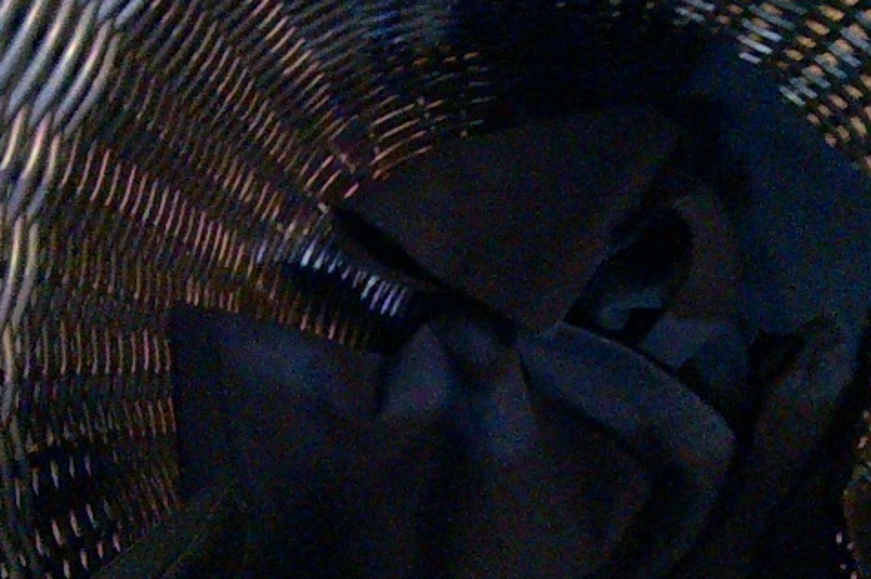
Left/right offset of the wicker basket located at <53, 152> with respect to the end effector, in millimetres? 138 mm left.
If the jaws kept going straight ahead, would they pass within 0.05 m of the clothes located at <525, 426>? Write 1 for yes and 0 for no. 0
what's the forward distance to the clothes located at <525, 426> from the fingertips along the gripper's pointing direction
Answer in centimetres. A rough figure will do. 14 cm.
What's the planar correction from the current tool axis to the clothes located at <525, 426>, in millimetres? 12 mm right and 100 mm down.
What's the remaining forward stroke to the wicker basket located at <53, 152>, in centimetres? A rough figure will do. 14 cm.
